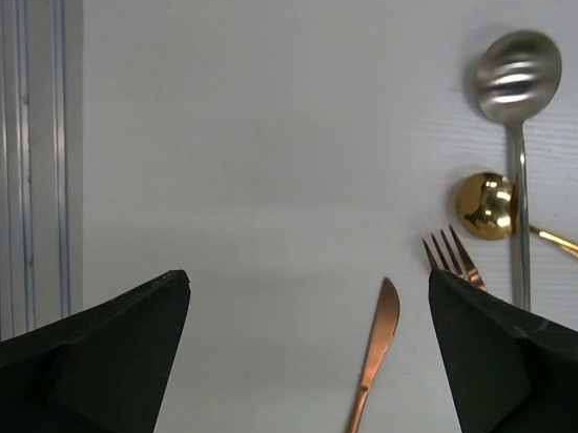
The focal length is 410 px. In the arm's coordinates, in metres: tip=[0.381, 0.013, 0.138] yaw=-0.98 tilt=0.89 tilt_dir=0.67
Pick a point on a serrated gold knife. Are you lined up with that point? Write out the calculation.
Serrated gold knife: pixel (387, 312)
Spot straight below the gripper: (332, 257)
Gap right in the image ≈ 0.035 m
Gap up in the image ≈ -0.036 m
Image right, in the arm's axes = (cos(yaw), sin(yaw)) = (cos(-0.98), sin(-0.98)) = (0.557, -0.830)
Image up, in the arm's axes = (-sin(yaw), cos(yaw)) = (0.830, 0.557)
Move = gap right · image right + gap up · image up = 0.035 · (0.557, -0.830) + (-0.036) · (0.830, 0.557) = (-0.010, -0.049) m
Goal = tip + move = (0.381, 0.013) + (-0.010, -0.049) = (0.371, -0.036) m
Length of the move = √((-0.010)² + (-0.049)²) = 0.050 m
Lined up (within 0.02 m)? 0.050 ≥ 0.02, so no
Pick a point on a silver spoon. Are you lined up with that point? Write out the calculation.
Silver spoon: pixel (518, 76)
Spot straight below the gripper: (332, 257)
Gap right in the image ≈ 0.109 m
Gap up in the image ≈ 0.103 m
Image right, in the arm's axes = (cos(yaw), sin(yaw)) = (cos(-0.98), sin(-0.98)) = (0.557, -0.830)
Image up, in the arm's axes = (-sin(yaw), cos(yaw)) = (0.830, 0.557)
Move = gap right · image right + gap up · image up = 0.109 · (0.557, -0.830) + 0.103 · (0.830, 0.557) = (0.146, -0.033) m
Goal = tip + move = (0.381, 0.013) + (0.146, -0.033) = (0.527, -0.020) m
Length of the move = √(0.146² + (-0.033)²) = 0.150 m
Lined up (within 0.02 m)? 0.150 ≥ 0.02, so no
